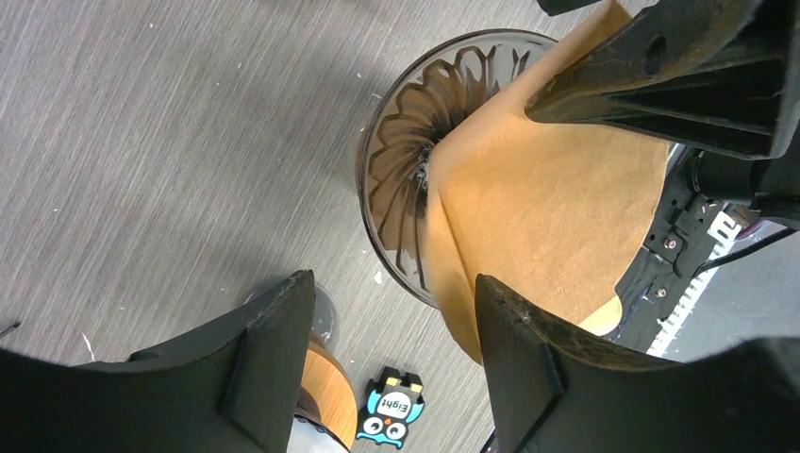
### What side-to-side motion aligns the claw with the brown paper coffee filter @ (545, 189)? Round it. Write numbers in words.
Right: two inches

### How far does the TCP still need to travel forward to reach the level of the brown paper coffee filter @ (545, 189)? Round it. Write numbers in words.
One inch

